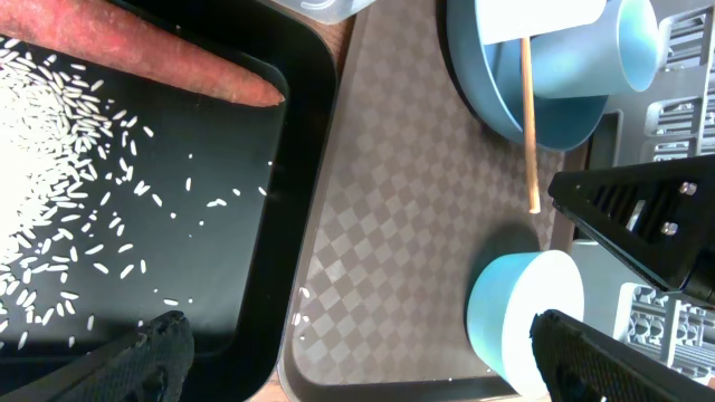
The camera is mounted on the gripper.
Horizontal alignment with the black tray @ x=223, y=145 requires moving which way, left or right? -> Left.
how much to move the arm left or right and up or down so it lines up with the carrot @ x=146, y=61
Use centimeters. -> Left by 9.1cm, up by 5.8cm.
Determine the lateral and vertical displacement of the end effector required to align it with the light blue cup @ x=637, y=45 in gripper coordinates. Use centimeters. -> Right by 22.6cm, up by 5.8cm.
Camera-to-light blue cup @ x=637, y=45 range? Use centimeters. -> 29.2cm.
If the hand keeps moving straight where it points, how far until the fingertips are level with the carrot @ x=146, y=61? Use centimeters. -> 9.4cm.
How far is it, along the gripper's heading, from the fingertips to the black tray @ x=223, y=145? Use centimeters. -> 11.4cm.
